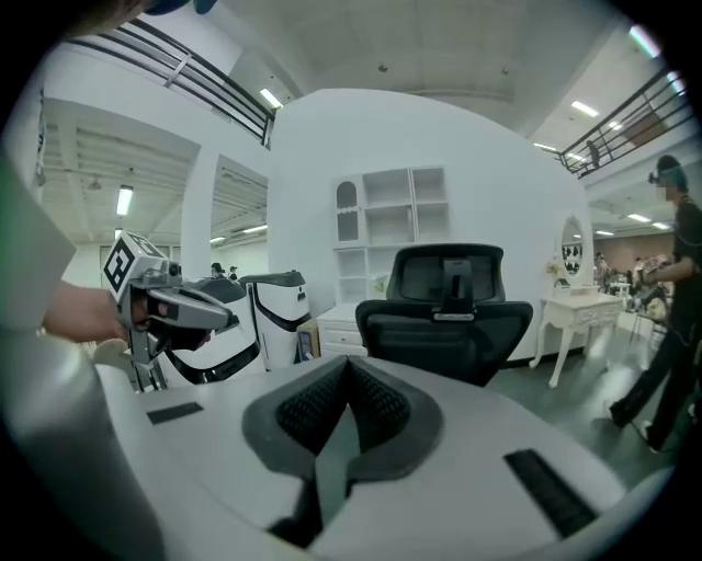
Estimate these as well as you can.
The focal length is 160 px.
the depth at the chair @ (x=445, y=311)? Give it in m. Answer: Somewhere near 0.3 meters.
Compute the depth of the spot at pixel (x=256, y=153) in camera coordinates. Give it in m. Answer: 1.7 meters.
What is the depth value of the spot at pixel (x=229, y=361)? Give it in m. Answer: 0.7 meters, roughly.
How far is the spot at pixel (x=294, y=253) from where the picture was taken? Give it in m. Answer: I'd estimate 1.8 meters.
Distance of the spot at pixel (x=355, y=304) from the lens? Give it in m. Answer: Somewhere near 1.5 meters.
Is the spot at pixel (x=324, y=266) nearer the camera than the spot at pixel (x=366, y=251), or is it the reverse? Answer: I'd say the spot at pixel (x=366, y=251).
